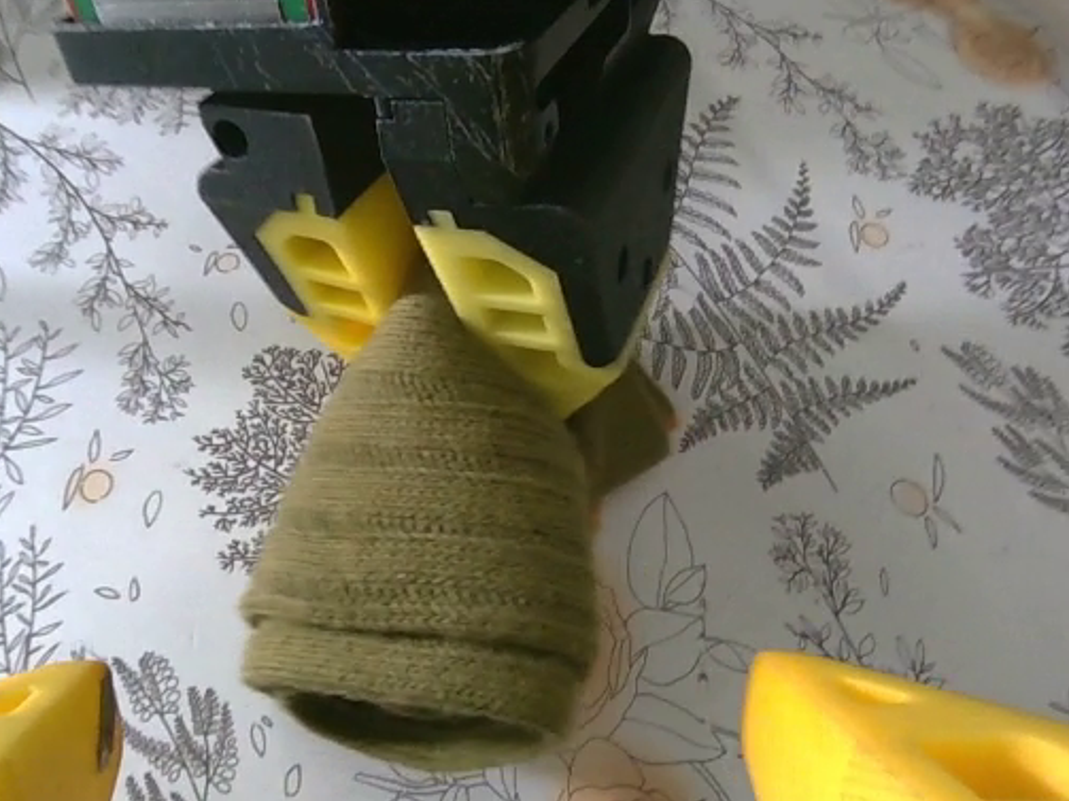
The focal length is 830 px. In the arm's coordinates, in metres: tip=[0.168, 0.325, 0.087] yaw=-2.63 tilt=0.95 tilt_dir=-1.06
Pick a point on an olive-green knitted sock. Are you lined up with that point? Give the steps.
Olive-green knitted sock: at (421, 612)
Going straight down, the gripper lands at: (429, 721)
Offset right in the picture ≈ 0.000 m
Offset up in the picture ≈ 0.014 m
Picture right, in the arm's axes = (cos(yaw), sin(yaw)) = (cos(-2.63), sin(-2.63)) = (-0.872, -0.490)
Picture up, in the arm's axes = (-sin(yaw), cos(yaw)) = (0.490, -0.872)
Move = offset right * picture right + offset up * picture up = 0.000 * (-0.872, -0.490) + 0.014 * (0.490, -0.872) = (0.007, -0.012) m
Target = tip + move = (0.168, 0.325) + (0.007, -0.012) = (0.175, 0.313) m
Length of the move = sqrt(0.007^2 + (-0.012)^2) = 0.014 m
Lined up (within 0.02 m)? 0.014 < 0.02, so yes
